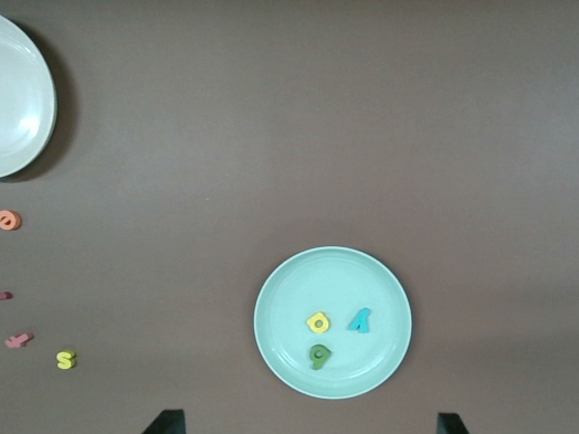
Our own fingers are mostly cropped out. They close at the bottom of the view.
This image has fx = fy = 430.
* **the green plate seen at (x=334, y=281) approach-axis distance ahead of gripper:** 15.3 inches
